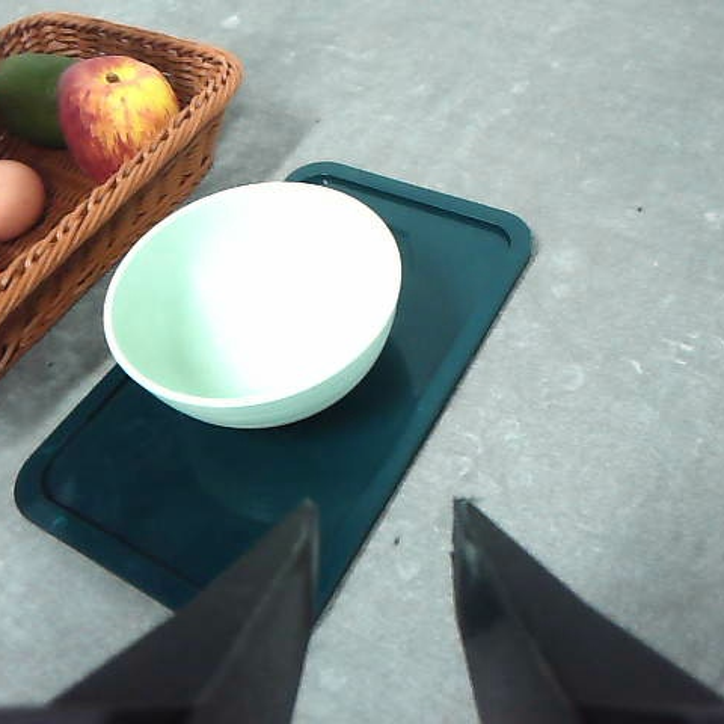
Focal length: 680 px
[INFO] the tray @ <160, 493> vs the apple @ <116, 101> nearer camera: the tray
